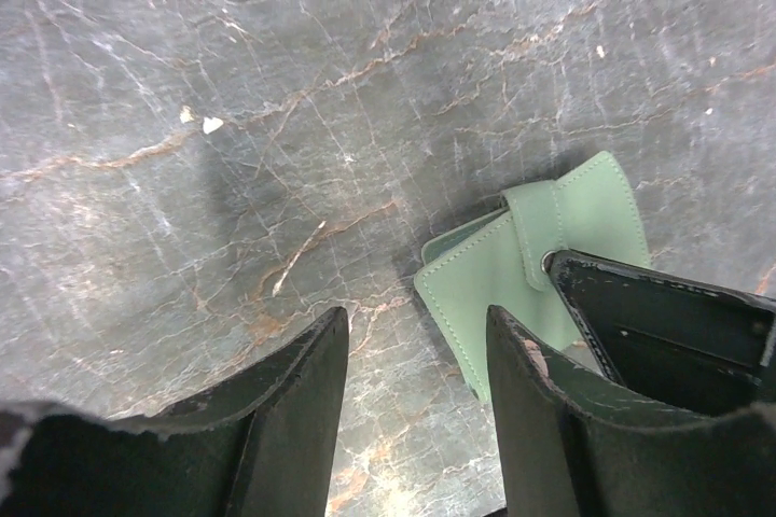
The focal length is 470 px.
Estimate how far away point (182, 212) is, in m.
0.153
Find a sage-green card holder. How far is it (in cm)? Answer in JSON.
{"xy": [573, 212], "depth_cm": 19.6}
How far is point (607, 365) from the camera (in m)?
0.171
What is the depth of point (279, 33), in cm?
15.1
